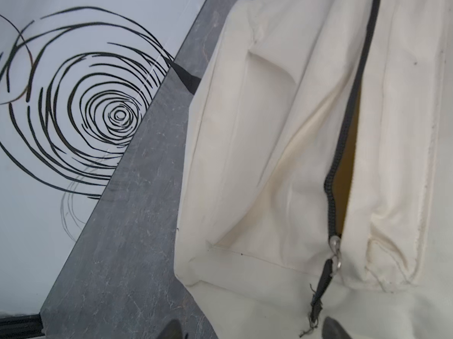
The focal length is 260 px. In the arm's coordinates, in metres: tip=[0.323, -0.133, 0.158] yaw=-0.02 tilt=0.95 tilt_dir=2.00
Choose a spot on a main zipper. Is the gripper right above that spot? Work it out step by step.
Main zipper: at (334, 238)
Going straight down, the gripper lands at: (324, 309)
Gap right in the image ~ 0.017 m
Gap up in the image ~ 0.037 m
Image right, in the arm's axes = (cos(yaw), sin(yaw)) = (cos(-0.02), sin(-0.02)) = (1.000, -0.020)
Image up, in the arm's axes = (-sin(yaw), cos(yaw)) = (0.020, 1.000)
Move = gap right * image right + gap up * image up = 0.017 * (1.000, -0.020) + 0.037 * (0.020, 1.000) = (0.018, 0.037) m
New position = tip + move = (0.323, -0.133) + (0.018, 0.037) = (0.341, -0.096) m
Distance to move = sqrt(0.018**2 + 0.037**2) = 0.041 m
Lined up (within 0.02 m)? 0.041 >= 0.02, so no
